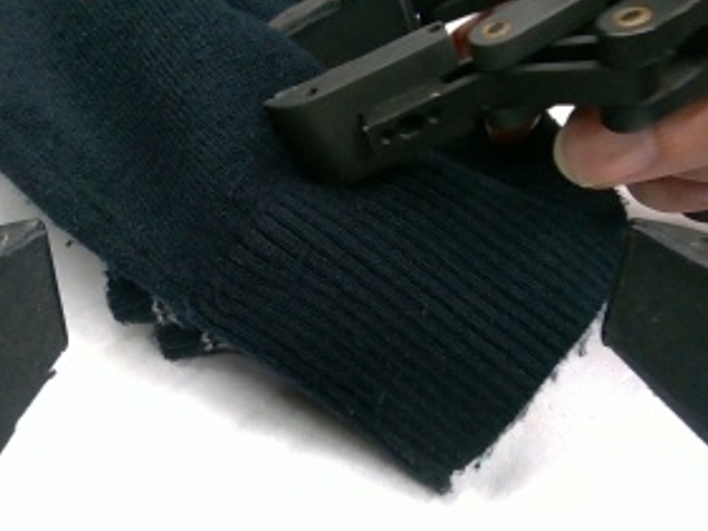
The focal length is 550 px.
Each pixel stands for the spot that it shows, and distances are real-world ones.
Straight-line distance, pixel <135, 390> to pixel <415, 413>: 6.6 centimeters.
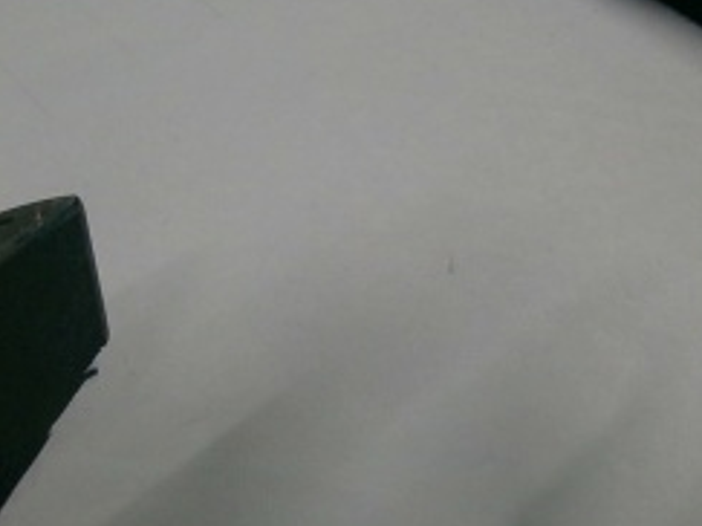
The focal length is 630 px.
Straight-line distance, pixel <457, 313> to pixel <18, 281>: 8.4 centimeters.
